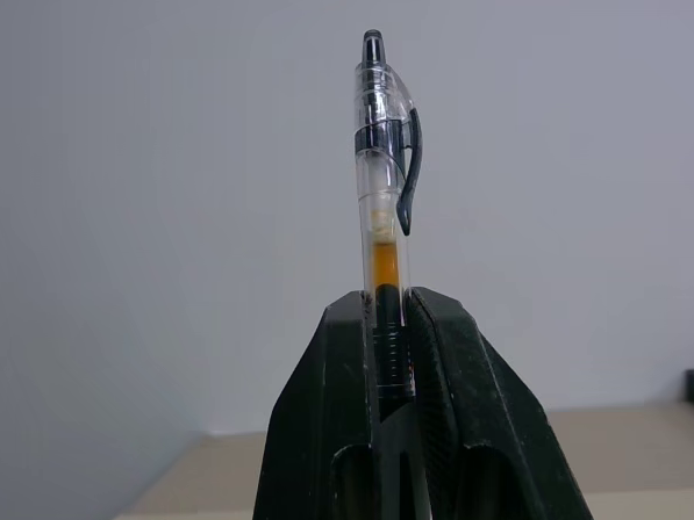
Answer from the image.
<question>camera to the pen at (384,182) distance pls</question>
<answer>4.3 inches</answer>
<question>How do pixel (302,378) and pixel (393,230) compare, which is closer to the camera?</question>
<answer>Pixel (302,378)</answer>
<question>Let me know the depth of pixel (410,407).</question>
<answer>3.4 inches</answer>
